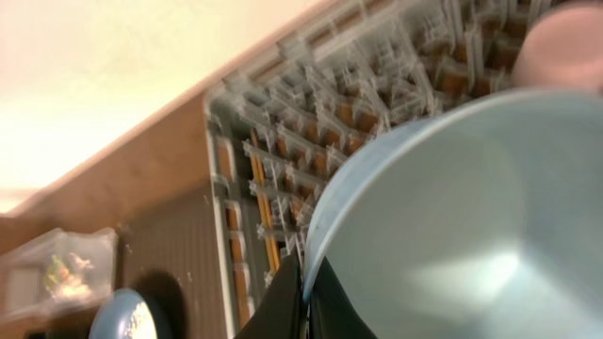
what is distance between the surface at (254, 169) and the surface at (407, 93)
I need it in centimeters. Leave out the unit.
23.0

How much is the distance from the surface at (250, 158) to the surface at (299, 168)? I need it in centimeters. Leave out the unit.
8.2

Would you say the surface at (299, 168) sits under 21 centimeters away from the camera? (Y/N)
N.

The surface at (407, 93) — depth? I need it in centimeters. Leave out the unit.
36.6

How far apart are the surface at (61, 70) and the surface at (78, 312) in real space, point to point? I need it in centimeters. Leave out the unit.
50.6

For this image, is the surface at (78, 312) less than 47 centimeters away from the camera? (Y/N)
N.

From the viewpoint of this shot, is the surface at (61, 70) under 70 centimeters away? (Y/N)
Y.

